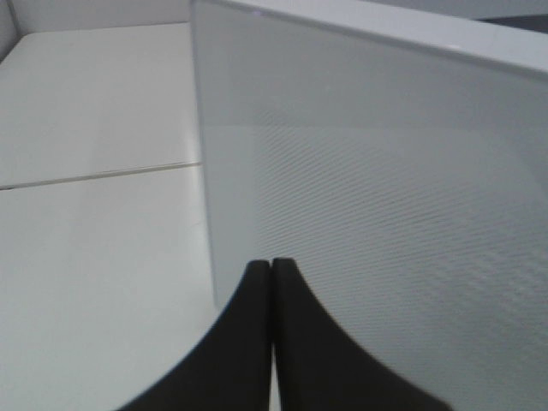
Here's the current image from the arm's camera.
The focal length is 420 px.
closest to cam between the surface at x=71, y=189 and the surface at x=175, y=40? The surface at x=71, y=189
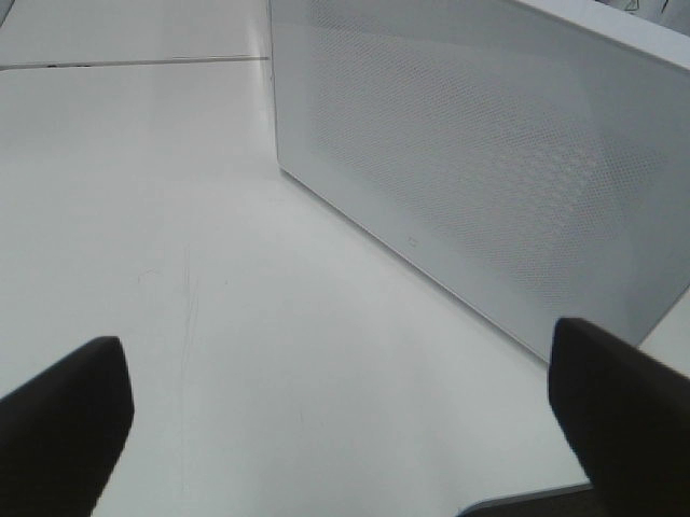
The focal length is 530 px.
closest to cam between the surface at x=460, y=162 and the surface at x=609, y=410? The surface at x=609, y=410
